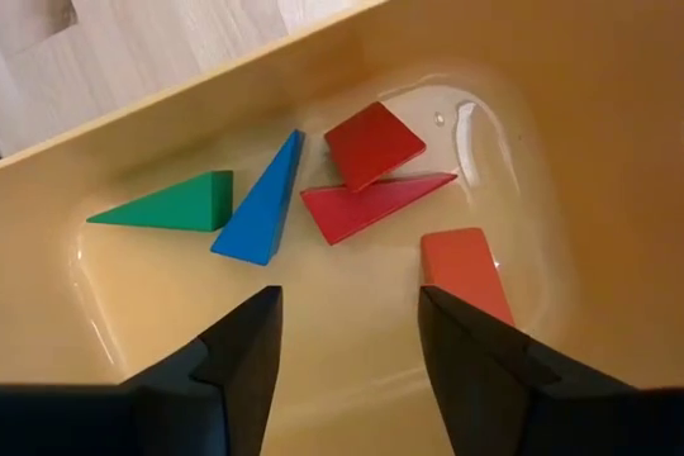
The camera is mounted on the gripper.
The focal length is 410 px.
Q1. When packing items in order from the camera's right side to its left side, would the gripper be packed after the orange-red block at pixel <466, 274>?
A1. yes

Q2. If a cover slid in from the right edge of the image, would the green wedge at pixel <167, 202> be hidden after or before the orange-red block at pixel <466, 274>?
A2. after

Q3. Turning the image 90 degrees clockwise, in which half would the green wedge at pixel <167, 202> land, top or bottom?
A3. top

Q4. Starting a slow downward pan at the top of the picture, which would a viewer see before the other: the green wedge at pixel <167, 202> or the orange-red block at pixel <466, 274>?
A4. the green wedge

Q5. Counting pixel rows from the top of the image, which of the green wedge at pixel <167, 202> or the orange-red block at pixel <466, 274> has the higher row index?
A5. the orange-red block

